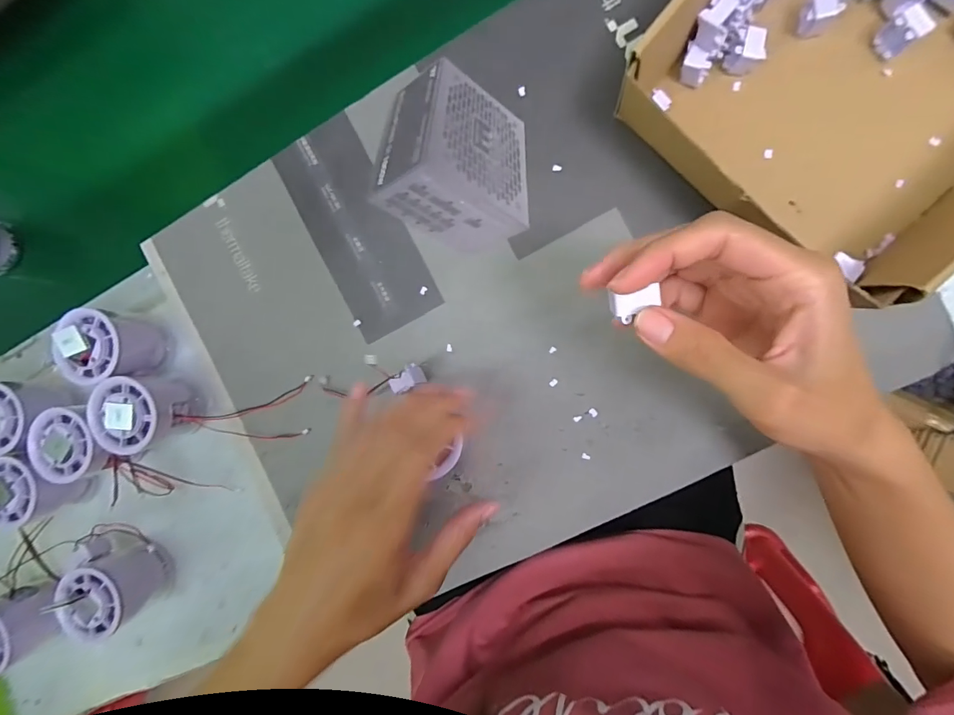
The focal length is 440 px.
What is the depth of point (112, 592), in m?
0.333
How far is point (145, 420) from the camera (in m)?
0.322
